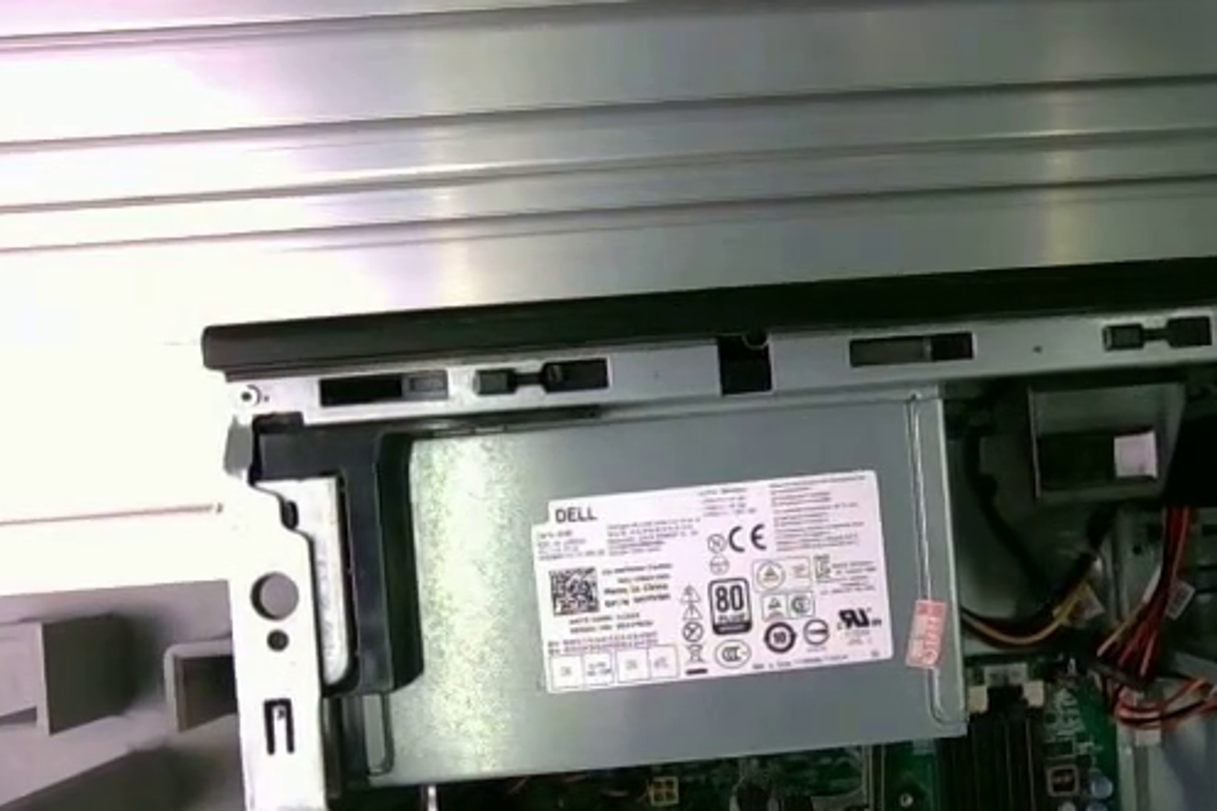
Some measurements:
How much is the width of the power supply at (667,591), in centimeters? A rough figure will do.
approx. 8 cm
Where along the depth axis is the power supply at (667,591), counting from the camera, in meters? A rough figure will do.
approx. 0.22 m
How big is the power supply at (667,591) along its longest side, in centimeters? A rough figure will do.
approx. 12 cm
